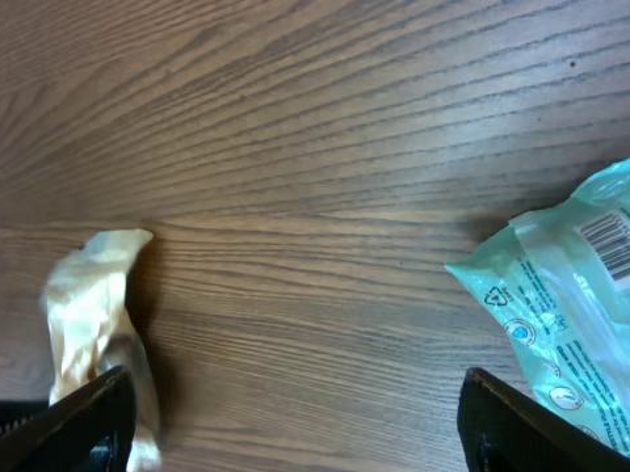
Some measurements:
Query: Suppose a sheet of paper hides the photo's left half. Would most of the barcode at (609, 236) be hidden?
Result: no
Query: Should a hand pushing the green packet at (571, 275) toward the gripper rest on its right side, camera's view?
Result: yes
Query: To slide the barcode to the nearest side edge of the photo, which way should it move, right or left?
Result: right
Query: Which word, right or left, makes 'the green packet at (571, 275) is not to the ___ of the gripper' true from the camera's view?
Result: left
